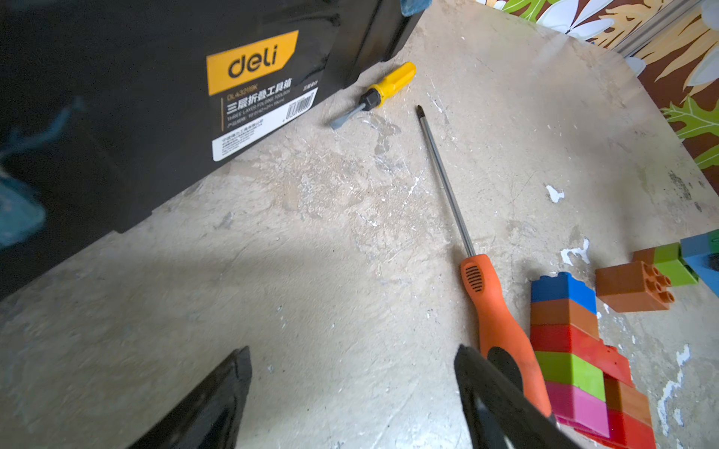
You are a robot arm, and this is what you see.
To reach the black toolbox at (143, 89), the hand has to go left.
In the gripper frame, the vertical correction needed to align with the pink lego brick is 9 cm down.
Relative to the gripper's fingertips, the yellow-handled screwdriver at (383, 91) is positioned 2 cm right, 8 cm up and 19 cm forward.
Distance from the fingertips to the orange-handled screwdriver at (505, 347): 12 cm.
